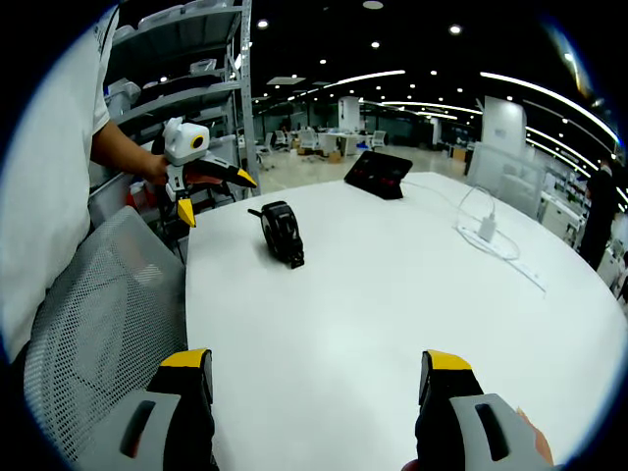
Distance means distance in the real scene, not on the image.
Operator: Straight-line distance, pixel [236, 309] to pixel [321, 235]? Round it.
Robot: Roughly 21 cm in a straight line.
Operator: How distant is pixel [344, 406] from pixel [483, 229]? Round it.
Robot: Straight line: 48 cm.
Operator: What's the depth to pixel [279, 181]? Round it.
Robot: It's 298 cm away.
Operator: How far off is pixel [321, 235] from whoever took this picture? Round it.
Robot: Roughly 40 cm.
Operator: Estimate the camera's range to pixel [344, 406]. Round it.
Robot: About 15 cm.
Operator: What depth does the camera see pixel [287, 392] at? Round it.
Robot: 16 cm, roughly.
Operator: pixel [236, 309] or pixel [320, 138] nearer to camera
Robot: Looks like pixel [236, 309].
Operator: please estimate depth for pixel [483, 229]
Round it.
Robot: Pixel [483, 229] sits about 38 cm away.
